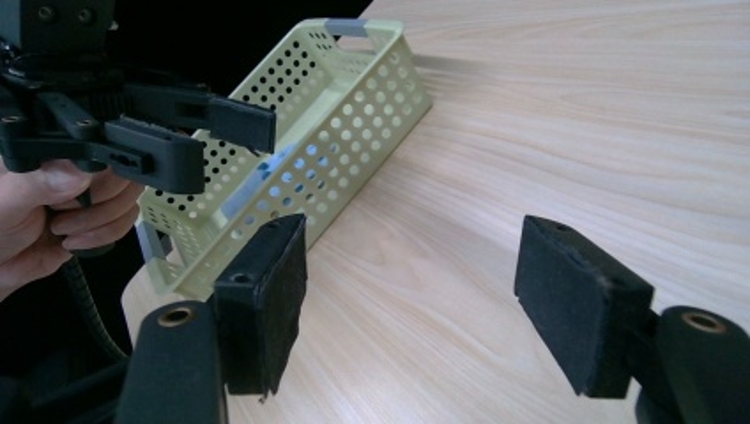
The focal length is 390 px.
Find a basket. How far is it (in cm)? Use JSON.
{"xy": [301, 83], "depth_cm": 49.1}
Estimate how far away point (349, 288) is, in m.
0.305
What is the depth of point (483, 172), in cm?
29.8
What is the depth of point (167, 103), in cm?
21.1
